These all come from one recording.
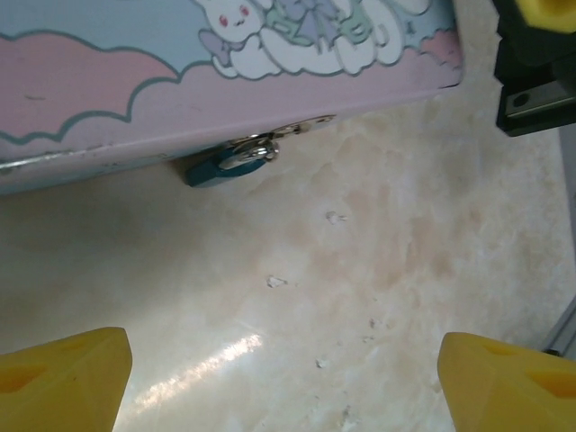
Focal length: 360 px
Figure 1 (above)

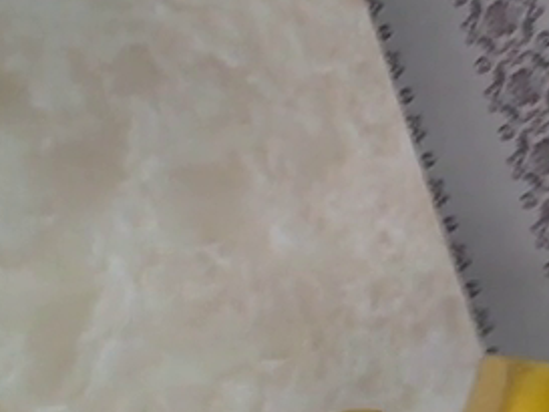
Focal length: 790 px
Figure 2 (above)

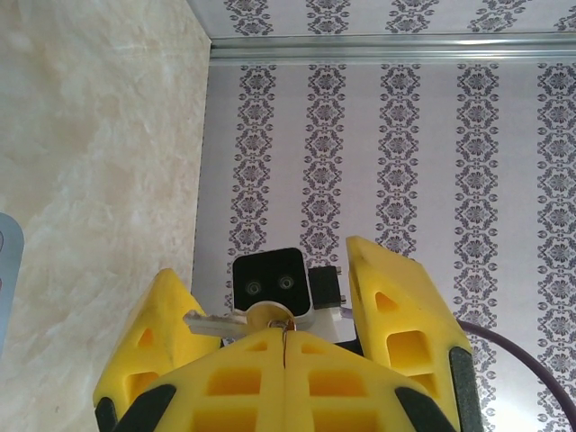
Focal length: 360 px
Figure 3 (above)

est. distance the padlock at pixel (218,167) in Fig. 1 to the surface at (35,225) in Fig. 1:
6.3 centimeters
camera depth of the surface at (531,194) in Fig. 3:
60.5 centimeters
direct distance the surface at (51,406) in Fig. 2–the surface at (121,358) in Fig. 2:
3.9 centimeters
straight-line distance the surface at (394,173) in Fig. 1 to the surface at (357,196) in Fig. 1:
4.1 centimeters
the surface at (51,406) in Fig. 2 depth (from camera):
32.9 centimeters
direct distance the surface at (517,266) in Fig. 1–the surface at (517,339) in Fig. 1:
7.3 centimeters
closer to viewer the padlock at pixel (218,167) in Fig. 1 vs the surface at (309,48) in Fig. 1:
The surface at (309,48) in Fig. 1
